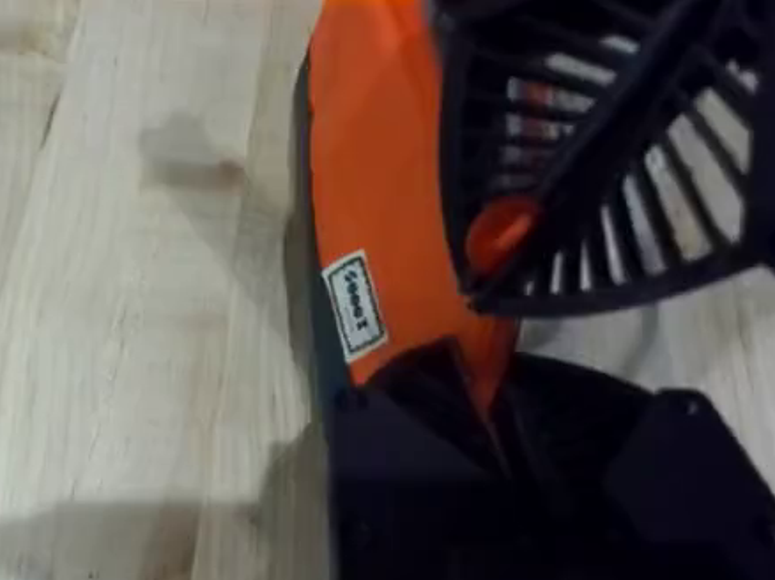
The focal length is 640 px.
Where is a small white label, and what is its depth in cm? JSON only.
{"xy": [361, 328], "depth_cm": 20.8}
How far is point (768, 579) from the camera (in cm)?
10.5
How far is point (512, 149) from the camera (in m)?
0.143
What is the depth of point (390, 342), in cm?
20.1
